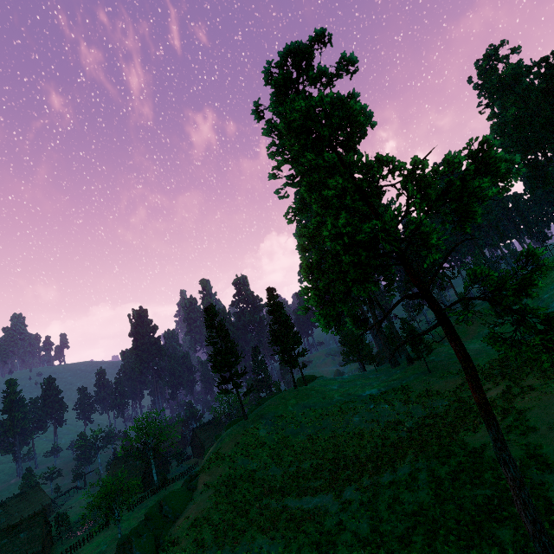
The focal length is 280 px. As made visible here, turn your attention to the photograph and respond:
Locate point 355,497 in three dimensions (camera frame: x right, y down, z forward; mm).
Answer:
(5356, 15061, 18938)

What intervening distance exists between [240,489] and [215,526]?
175 inches

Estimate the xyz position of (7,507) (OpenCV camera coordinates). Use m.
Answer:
(-62.00, 53.04, 63.69)

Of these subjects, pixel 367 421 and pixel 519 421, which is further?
pixel 367 421

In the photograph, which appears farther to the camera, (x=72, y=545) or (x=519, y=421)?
(x=72, y=545)

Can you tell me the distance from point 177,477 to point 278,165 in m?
79.3

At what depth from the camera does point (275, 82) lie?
41.3ft

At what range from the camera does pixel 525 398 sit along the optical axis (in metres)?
20.0

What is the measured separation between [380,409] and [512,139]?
5673cm

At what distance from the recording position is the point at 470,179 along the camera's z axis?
29.3ft

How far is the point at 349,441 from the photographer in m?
28.3

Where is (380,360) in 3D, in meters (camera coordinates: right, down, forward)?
(27.63, 22.32, 74.00)

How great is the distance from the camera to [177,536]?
2212 cm

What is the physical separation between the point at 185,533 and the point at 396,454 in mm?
17851

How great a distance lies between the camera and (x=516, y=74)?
176 feet

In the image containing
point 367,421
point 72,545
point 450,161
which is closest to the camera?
point 450,161

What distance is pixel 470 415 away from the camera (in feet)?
72.5

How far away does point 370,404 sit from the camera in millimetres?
32656

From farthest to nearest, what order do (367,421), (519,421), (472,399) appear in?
(367,421) > (472,399) > (519,421)

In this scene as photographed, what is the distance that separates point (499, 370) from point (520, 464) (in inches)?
582

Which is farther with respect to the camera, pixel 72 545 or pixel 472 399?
pixel 72 545

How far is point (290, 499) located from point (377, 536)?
943 centimetres

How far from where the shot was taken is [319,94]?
992cm
